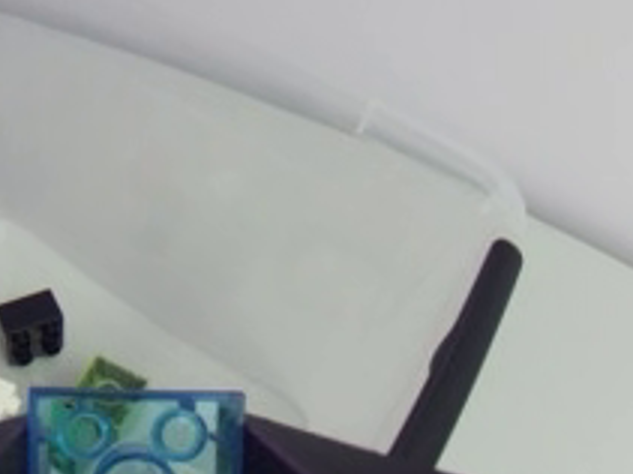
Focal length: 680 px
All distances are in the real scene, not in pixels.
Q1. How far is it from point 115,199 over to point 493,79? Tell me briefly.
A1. roughly 290 mm

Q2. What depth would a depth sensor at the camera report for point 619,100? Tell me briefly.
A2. Roughly 456 mm from the viewpoint.

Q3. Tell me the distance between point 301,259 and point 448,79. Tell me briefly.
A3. Best guess: 248 mm.

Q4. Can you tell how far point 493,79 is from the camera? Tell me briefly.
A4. 479 mm.

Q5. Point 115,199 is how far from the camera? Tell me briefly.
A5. Roughly 336 mm from the viewpoint.

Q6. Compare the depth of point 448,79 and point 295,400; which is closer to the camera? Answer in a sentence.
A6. Point 295,400 sits closer.

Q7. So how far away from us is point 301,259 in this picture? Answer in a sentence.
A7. The depth is 303 mm.

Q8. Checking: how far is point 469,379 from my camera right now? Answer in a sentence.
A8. The camera is 180 mm from point 469,379.

